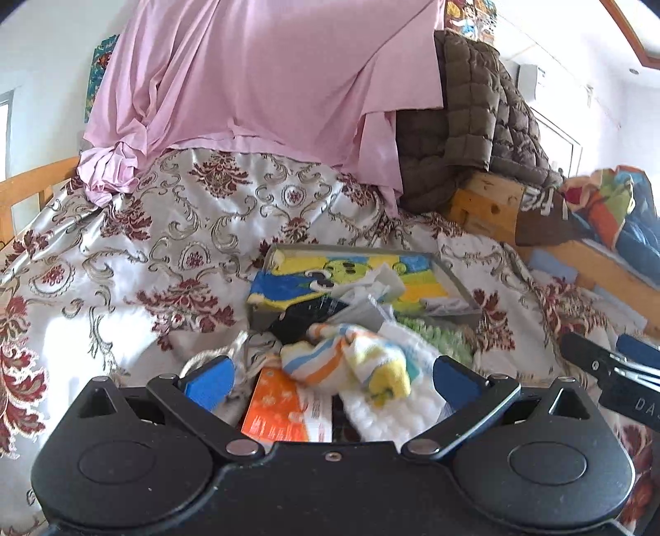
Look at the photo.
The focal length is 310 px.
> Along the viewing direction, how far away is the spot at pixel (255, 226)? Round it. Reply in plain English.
Its depth is about 25 inches.
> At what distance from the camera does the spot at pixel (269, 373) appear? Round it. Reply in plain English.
12 inches.
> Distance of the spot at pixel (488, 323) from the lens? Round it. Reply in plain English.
Its depth is about 19 inches.
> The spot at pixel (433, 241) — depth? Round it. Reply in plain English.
28 inches.
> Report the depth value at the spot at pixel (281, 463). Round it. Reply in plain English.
The depth is 2 inches.
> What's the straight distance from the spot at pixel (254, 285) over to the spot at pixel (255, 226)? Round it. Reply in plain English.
About 8 inches, straight-line.
